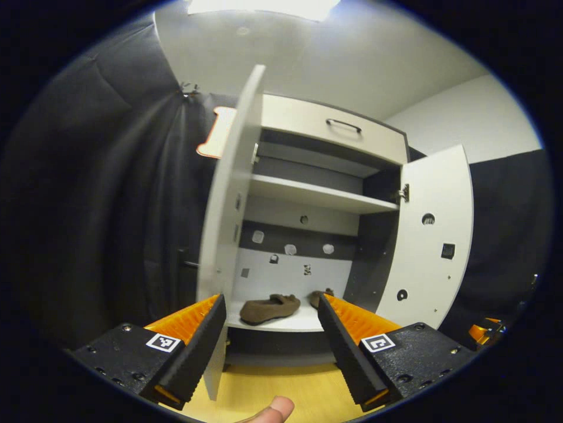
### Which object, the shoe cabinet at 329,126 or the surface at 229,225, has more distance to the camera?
the shoe cabinet at 329,126

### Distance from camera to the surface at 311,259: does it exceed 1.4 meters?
no

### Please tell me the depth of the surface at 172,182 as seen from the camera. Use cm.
approx. 68.9 centimeters

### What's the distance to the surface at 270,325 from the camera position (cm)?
approx. 42.8 centimeters

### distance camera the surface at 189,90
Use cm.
approx. 71.3 centimeters

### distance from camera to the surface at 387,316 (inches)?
approx. 15.2 inches

